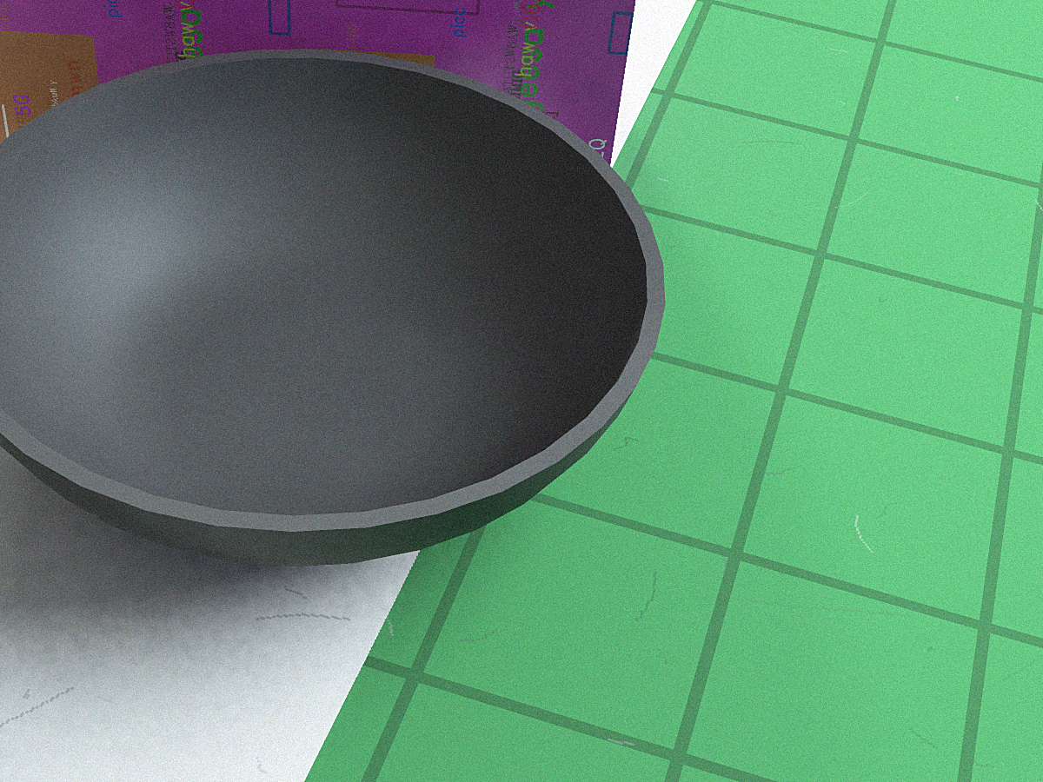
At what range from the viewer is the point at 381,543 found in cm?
24.6

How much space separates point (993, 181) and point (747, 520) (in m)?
0.123

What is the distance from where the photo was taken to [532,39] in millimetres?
330

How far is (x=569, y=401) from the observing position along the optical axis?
28.9 cm

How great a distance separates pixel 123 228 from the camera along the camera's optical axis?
31.4 cm

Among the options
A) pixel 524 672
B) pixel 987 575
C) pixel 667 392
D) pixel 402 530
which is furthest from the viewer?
pixel 667 392

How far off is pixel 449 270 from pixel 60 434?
0.083 m

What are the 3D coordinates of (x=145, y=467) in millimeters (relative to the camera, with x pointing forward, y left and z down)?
(285, 64, 13)

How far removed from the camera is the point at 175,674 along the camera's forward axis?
262mm

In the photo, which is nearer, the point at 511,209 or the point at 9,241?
the point at 9,241

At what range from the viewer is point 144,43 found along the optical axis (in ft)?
1.076

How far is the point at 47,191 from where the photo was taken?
0.991 feet

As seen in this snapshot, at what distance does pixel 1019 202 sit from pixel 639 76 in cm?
9.0

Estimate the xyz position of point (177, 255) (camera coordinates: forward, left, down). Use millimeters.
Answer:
(319, 65, -26)

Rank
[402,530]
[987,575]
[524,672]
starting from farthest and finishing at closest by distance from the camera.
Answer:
[987,575] → [524,672] → [402,530]

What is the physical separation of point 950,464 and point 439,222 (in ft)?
0.350

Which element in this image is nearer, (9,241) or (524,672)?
(524,672)

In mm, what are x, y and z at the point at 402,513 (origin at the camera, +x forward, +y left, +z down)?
(242, 17, 18)

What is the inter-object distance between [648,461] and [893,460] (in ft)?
0.150

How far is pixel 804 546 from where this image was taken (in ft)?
0.958

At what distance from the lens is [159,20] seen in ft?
1.064

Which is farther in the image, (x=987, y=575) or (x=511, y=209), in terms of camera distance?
(x=511, y=209)

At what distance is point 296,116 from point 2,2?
60mm
